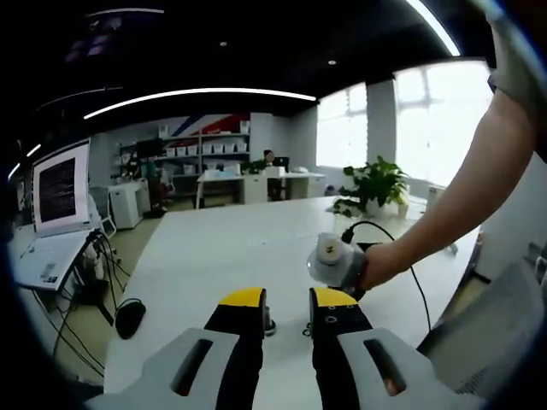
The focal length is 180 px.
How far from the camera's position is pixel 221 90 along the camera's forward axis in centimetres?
333.8

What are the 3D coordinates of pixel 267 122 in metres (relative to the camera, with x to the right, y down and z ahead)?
(-0.584, -2.781, 5.353)

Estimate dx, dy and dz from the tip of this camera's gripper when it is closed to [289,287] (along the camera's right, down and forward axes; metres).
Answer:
(0.013, 0.150, 0.308)

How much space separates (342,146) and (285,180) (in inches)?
64.66

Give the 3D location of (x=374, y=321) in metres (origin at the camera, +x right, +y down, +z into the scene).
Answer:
(0.193, 0.243, 0.299)

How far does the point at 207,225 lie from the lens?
2.725ft

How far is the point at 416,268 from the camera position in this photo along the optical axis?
46.3 cm

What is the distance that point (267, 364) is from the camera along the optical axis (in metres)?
0.220

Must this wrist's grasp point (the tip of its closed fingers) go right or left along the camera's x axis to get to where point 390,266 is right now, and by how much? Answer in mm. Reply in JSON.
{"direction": "right", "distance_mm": 153}

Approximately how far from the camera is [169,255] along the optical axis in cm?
53.3

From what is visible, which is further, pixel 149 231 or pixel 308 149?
pixel 308 149

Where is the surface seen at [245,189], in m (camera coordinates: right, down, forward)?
(-0.681, -0.339, 3.065)

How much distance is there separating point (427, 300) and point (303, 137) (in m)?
5.100

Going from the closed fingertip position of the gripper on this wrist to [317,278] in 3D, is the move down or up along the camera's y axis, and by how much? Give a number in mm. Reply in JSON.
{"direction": "down", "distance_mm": 51}

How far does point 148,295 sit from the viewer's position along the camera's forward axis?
327 mm

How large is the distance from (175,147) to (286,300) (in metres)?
5.609

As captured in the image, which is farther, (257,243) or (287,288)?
(257,243)

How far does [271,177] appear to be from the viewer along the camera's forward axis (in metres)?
3.281

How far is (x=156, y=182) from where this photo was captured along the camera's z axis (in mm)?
3255

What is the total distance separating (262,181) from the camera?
315.6cm

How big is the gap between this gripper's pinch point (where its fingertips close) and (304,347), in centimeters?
24.5

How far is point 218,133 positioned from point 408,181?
502.0 cm

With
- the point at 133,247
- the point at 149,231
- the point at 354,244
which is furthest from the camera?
the point at 149,231

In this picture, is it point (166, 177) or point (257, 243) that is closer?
point (257, 243)

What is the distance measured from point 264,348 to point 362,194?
89.1 centimetres

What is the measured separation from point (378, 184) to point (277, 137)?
521.5 cm

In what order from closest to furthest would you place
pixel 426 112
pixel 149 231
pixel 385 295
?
1. pixel 385 295
2. pixel 426 112
3. pixel 149 231
